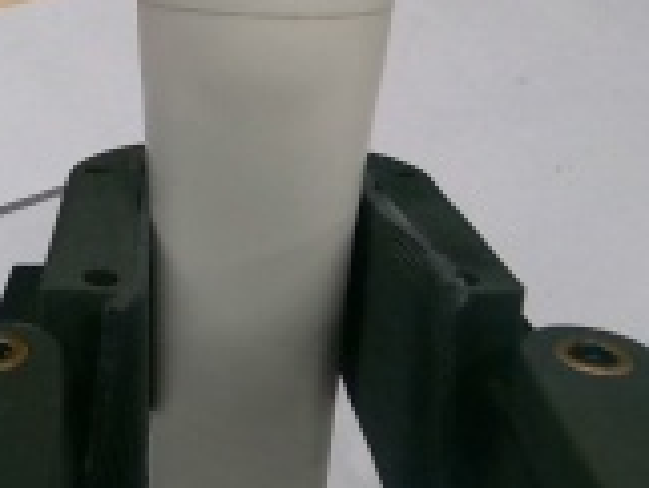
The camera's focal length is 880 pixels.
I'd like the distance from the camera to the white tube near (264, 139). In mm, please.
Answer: 89
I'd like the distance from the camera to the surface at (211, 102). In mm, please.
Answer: 88
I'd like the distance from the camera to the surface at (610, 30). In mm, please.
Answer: 389
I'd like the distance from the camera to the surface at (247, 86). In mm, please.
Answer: 87
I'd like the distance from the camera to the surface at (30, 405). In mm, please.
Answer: 66
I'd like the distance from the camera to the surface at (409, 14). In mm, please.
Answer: 368
